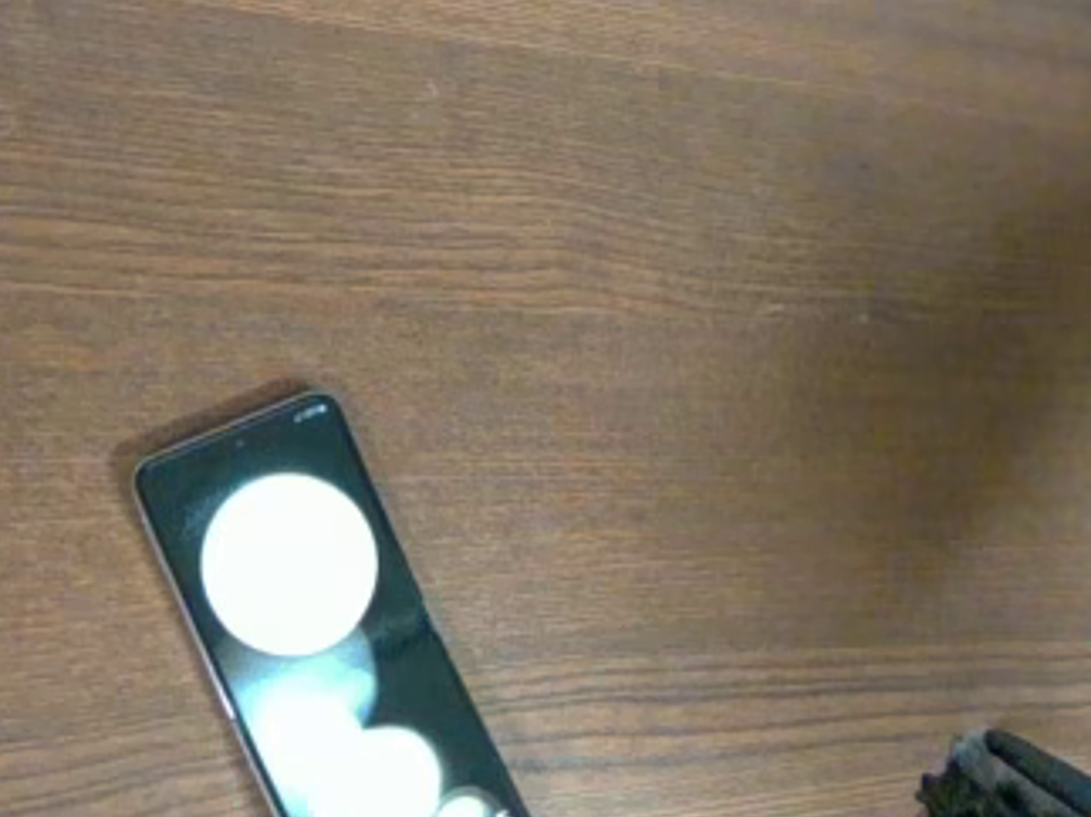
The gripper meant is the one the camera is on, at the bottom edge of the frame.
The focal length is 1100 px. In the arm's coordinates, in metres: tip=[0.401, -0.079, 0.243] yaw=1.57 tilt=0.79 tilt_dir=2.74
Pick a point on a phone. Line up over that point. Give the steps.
Phone: pixel (342, 690)
Spot straight below the gripper: (127, 711)
Gap right in the picture ~ 0.064 m
Gap up in the picture ~ 0.006 m
Picture right, in the arm's axes = (cos(yaw), sin(yaw)) = (cos(1.57), sin(1.57)) = (0.001, 1.000)
Picture up, in the arm's axes = (-sin(yaw), cos(yaw)) = (-1.000, 0.001)
Move = gap right * picture right + gap up * picture up = 0.064 * (0.001, 1.000) + 0.006 * (-1.000, 0.001) = (-0.006, 0.064) m
Target = tip + move = (0.401, -0.079) + (-0.006, 0.064) = (0.395, -0.015) m
Length of the move = sqrt((-0.006)**2 + 0.064**2) = 0.064 m
Lined up before moving (within 0.02 m)? 0.064 >= 0.02, so no
